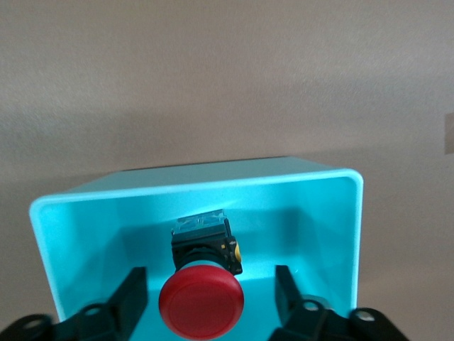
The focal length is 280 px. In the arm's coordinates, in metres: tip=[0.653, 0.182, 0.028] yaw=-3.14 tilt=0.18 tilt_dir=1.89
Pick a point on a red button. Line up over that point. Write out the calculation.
Red button: at (201, 298)
Where the gripper would land: (211, 277)
Gap right in the image ≈ -0.004 m
Gap up in the image ≈ 0.021 m, ignoring height (the point only appears below the landing spot because of the viewpoint)
Image right, in the arm's axes = (cos(yaw), sin(yaw)) = (cos(-3.14), sin(-3.14)) = (-1.000, -0.002)
Image up, in the arm's axes = (-sin(yaw), cos(yaw)) = (0.002, -1.000)
Move = gap right × image right + gap up × image up = -0.004 × (-1.000, -0.002) + 0.021 × (0.002, -1.000) = (0.004, -0.021) m
New position = tip + move = (0.653, 0.182) + (0.004, -0.021) = (0.657, 0.161) m
Distance to move = √(0.004² + (-0.021)²) = 0.021 m
Lined up already (within 0.02 m)? 0.021 ≥ 0.02, so no
